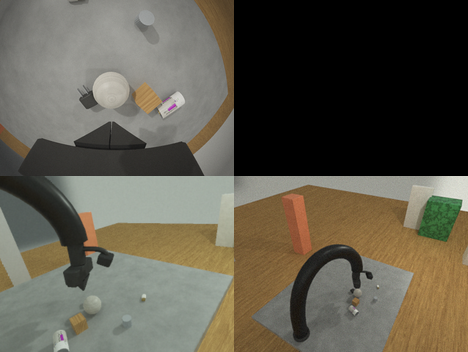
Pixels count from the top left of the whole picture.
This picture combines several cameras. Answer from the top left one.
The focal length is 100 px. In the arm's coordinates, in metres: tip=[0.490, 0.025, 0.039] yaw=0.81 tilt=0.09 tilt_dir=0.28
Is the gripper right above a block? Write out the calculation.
Block: at (146, 98)
Spot straight below the gripper: (110, 107)
Error right in the picture ≈ 0.059 m
Error up in the picture ≈ 0.003 m
Picture right, in the arm's axes = (cos(yaw), sin(yaw)) = (cos(0.81), sin(0.81)) = (0.689, 0.724)
Picture up, in the arm's axes = (-sin(yaw), cos(yaw)) = (-0.724, 0.689)
Move = error right × picture right + error up × picture up = 0.059 × (0.689, 0.724) + 0.003 × (-0.724, 0.689) = (0.038, 0.045) m
Goal = tip + move = (0.490, 0.025) + (0.038, 0.045) = (0.528, 0.070) m
Length of the move = √(0.038² + 0.045²) = 0.059 m
Lined up (within 0.02 m)? 0.059 ≥ 0.02, so no
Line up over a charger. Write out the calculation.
Charger: at (87, 98)
Spot straight below the gripper: (110, 107)
Error right in the picture ≈ -0.040 m
Error up in the picture ≈ -0.005 m (measured in the arm's xy plane; from this camera angle, the point appears above the landing spot)
Picture right, in the arm's axes = (cos(yaw), sin(yaw)) = (cos(0.81), sin(0.81)) = (0.689, 0.724)
Picture up, in the arm's axes = (-sin(yaw), cos(yaw)) = (-0.724, 0.689)
Move = error right × picture right + error up × picture up = -0.040 × (0.689, 0.724) + (-0.005) × (-0.724, 0.689) = (-0.024, -0.032) m
Goal = tip + move = (0.490, 0.025) + (-0.024, -0.032) = (0.466, -0.007) m
Length of the move = √((-0.024)² + (-0.032)²) = 0.040 m
Lined up to begin with (within 0.02 m)? 0.040 ≥ 0.02, so no
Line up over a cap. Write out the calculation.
Cap: at (144, 19)
Spot straight below the gripper: (110, 107)
Error right in the picture ≈ 0.049 m
Error up in the picture ≈ 0.127 m
Picture right, in the arm's axes = (cos(yaw), sin(yaw)) = (cos(0.81), sin(0.81)) = (0.689, 0.724)
Picture up, in the arm's axes = (-sin(yaw), cos(yaw)) = (-0.724, 0.689)
Move = error right × picture right + error up × picture up = 0.049 × (0.689, 0.724) + 0.127 × (-0.724, 0.689) = (-0.058, 0.123) m
Goal = tip + move = (0.490, 0.025) + (-0.058, 0.123) = (0.432, 0.148) m
Length of the move = √((-0.058)² + 0.123²) = 0.136 m
Lined up to begin with (within 0.02 m)? 0.136 ≥ 0.02, so no
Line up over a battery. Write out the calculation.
Battery: at (171, 104)
Spot straight below the gripper: (110, 107)
Error right in the picture ≈ 0.123 m
Error up in the picture ≈ -0.020 m (measured in the arm's xy plane; from this camera angle, the point appears above the landing spot)
Picture right, in the arm's axes = (cos(yaw), sin(yaw)) = (cos(0.81), sin(0.81)) = (0.689, 0.724)
Picture up, in the arm's axes = (-sin(yaw), cos(yaw)) = (-0.724, 0.689)
Move = error right × picture right + error up × picture up = 0.123 × (0.689, 0.724) + (-0.020) × (-0.724, 0.689) = (0.099, 0.075) m
Goal = tip + move = (0.490, 0.025) + (0.099, 0.075) = (0.589, 0.100) m
Length of the move = √(0.099² + 0.075²) = 0.124 m
Lined up to begin with (within 0.02 m)? 0.124 ≥ 0.02, so no
